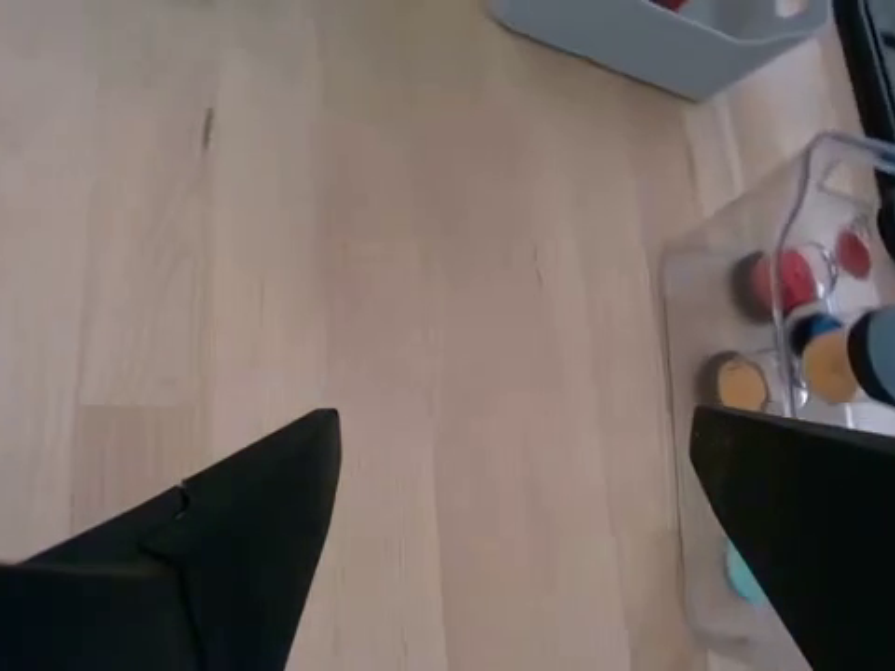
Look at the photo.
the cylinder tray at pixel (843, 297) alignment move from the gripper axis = right by 7.9 inches, down by 1.8 inches
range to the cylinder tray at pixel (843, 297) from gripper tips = 12.2 inches
